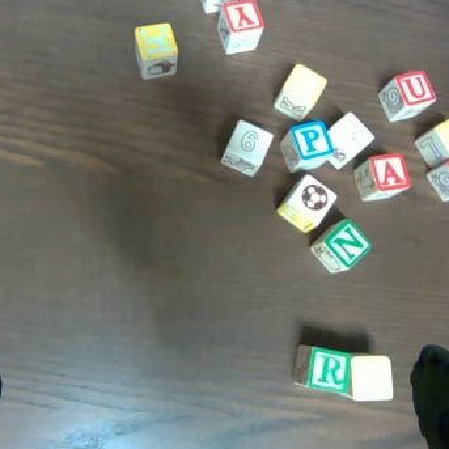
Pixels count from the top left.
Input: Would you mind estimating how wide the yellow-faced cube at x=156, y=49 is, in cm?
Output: 3.4 cm
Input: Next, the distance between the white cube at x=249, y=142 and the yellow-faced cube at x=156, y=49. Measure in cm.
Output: 10.6 cm
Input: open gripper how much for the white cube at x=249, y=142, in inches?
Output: 1.2 in
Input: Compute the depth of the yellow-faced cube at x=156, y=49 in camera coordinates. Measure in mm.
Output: 340 mm
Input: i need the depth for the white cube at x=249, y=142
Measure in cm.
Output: 33.1 cm
